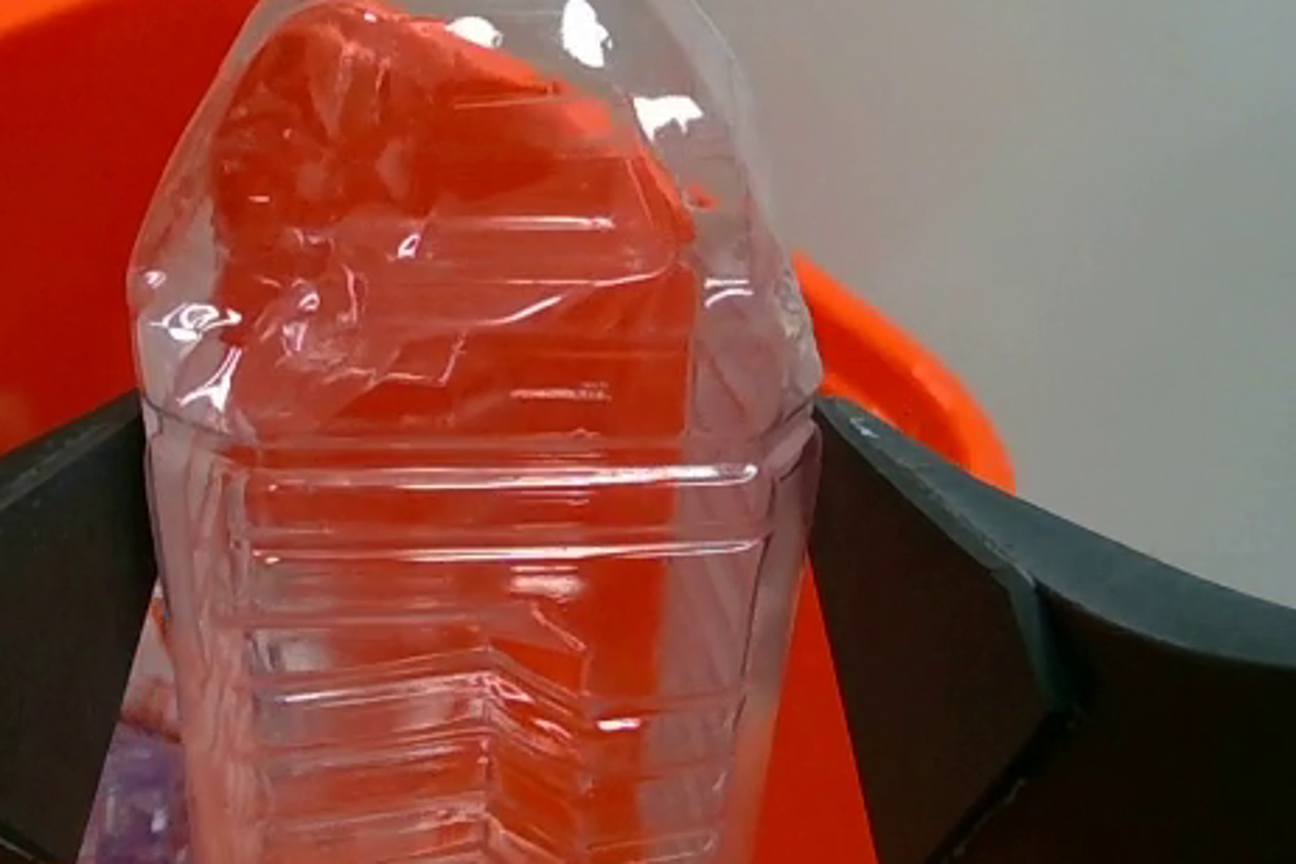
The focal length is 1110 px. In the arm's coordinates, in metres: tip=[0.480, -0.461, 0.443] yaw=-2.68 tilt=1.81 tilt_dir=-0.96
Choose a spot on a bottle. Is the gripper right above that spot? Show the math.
Bottle: pixel (478, 455)
Spot straight below the gripper: (483, 417)
Offset right in the image ≈ -0.005 m
Offset up in the image ≈ -0.020 m
Image right, in the arm's axes = (cos(yaw), sin(yaw)) = (cos(-2.68), sin(-2.68)) = (-0.895, -0.445)
Image up, in the arm's axes = (-sin(yaw), cos(yaw)) = (0.445, -0.895)
Move = offset right × image right + offset up × image up = -0.005 × (-0.895, -0.445) + (-0.020) × (0.445, -0.895) = (-0.004, 0.020) m
Goal = tip + move = (0.480, -0.461) + (-0.004, 0.020) = (0.476, -0.441) m
Distance to move = √((-0.004)² + 0.020²) = 0.02040 m
Lined up (within 0.02 m)? 0.02040 ≥ 0.02, so no
